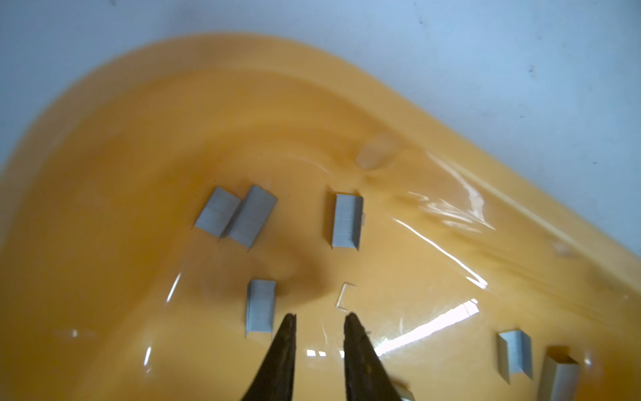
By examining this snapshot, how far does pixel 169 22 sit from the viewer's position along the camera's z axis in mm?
98

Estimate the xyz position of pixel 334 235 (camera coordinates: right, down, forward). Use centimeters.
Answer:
(0.7, 1.7, 10.4)

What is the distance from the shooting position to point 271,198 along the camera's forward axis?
103 millimetres

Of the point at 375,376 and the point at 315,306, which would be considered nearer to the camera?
the point at 375,376

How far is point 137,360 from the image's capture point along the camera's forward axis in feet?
0.365

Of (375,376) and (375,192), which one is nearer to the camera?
(375,376)

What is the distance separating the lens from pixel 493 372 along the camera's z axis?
118mm

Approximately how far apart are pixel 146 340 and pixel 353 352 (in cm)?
10.4

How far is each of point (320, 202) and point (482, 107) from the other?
87mm

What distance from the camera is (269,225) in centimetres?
10.5

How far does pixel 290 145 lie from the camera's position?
100 millimetres

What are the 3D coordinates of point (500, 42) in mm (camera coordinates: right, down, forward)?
(83, -65, 103)

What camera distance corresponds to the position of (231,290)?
10.9cm

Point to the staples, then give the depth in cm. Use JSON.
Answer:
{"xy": [262, 305], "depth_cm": 10.9}

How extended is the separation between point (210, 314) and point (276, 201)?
2.44 inches

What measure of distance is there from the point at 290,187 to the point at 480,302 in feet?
0.356

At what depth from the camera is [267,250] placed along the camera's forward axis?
0.351 ft
